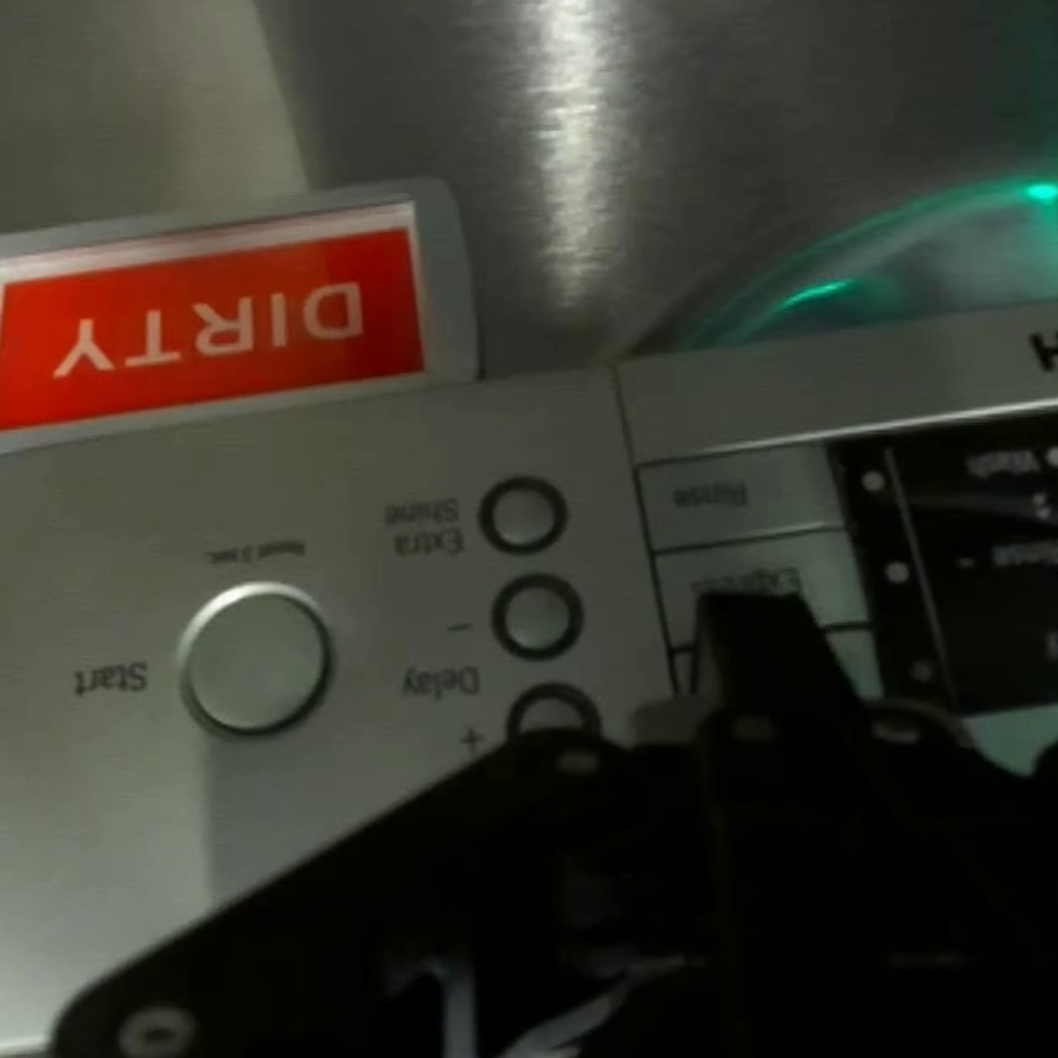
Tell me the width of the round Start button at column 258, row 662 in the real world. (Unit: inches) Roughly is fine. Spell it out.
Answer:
One inch
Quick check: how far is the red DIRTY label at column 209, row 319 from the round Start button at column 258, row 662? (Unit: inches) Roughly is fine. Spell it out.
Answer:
Three inches
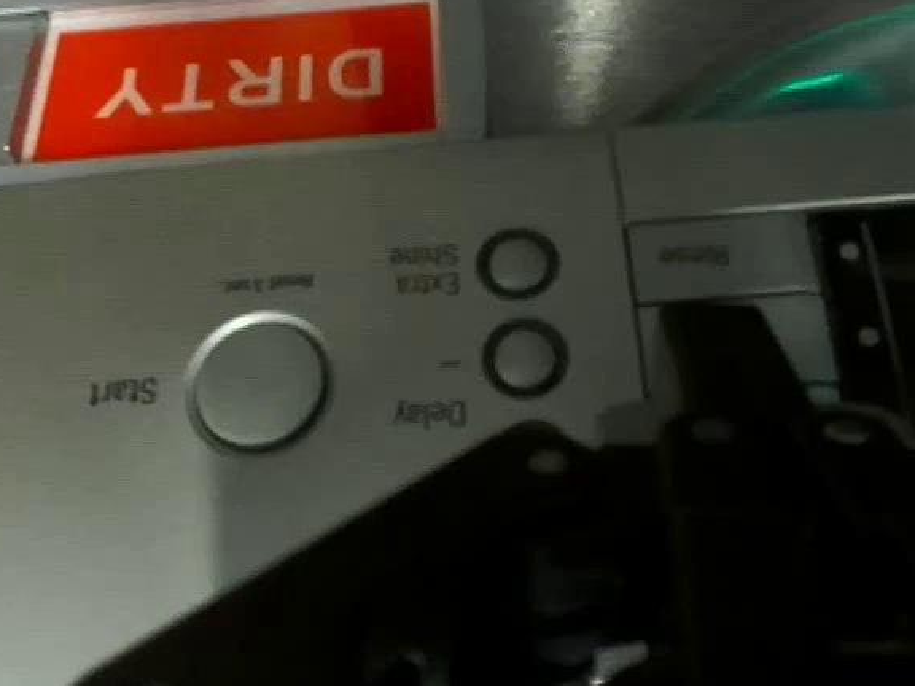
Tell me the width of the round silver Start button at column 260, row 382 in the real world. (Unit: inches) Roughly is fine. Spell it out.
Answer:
One inch
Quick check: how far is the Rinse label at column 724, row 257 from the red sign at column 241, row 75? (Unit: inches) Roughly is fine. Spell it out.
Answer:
Four inches
